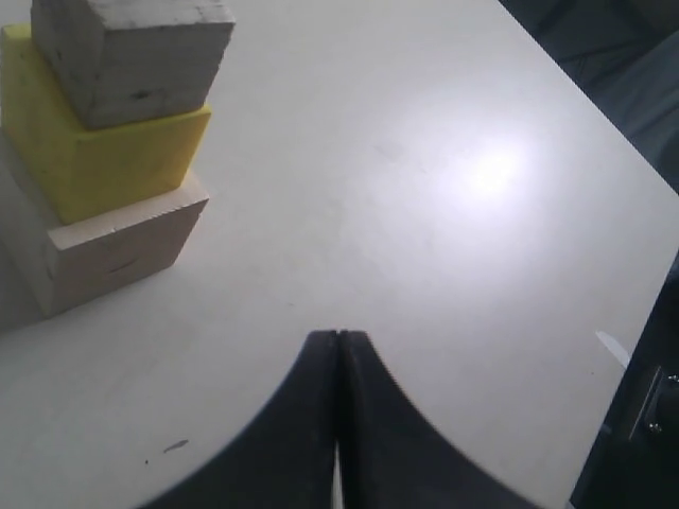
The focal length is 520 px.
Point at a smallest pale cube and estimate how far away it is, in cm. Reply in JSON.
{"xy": [74, 264], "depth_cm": 24.9}
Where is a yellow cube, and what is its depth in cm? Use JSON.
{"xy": [90, 174], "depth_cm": 21.5}
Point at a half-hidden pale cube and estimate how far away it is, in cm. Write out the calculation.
Position in the image: (133, 60)
Endpoints: (50, 64), (220, 64)
Apparent span = 220 − 50 = 170 px
True span ≈ 6.2 cm
Depth = focal length × true span / apparent span = 520 × 6.2 / 170 = 19.0 cm
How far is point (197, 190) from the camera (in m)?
0.28
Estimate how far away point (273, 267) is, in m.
0.38
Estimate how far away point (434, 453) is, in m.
0.07
